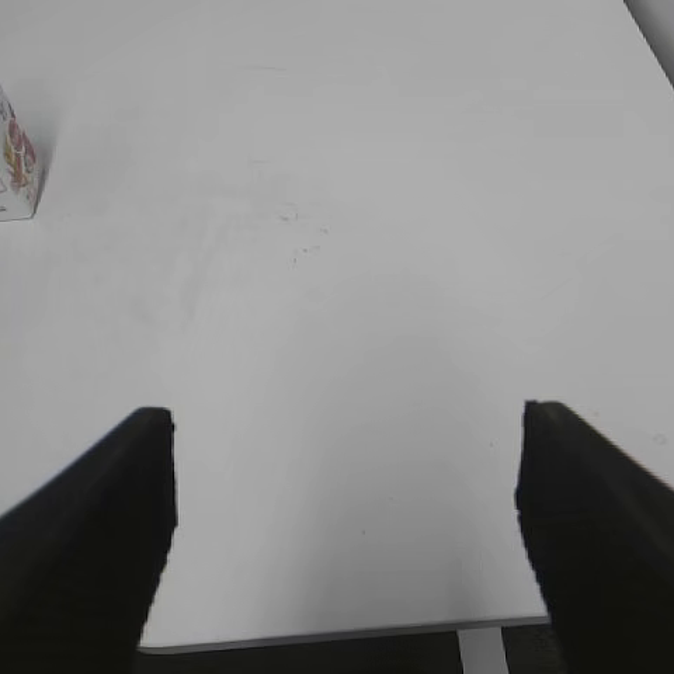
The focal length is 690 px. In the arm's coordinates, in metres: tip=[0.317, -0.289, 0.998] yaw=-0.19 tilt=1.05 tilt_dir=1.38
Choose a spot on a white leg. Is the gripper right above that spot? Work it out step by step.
White leg: pixel (480, 653)
Going straight down, the gripper lands at: (345, 673)
Error right in the image ≈ 0.064 m
Error up in the image ≈ 0.010 m
Image right, in the arm's axes = (cos(yaw), sin(yaw)) = (cos(-0.19), sin(-0.19)) = (0.982, -0.189)
Image up, in the arm's axes = (-sin(yaw), cos(yaw)) = (0.189, 0.982)
Move = error right × image right + error up × image up = 0.064 × (0.982, -0.189) + 0.010 × (0.189, 0.982) = (0.065, -0.002) m
New position = tip + move = (0.317, -0.289) + (0.065, -0.002) = (0.382, -0.291) m
Length of the move = √(0.065² + (-0.002)²) = 0.065 m
Lined up (within 0.02 m)? 0.065 ≥ 0.02, so no
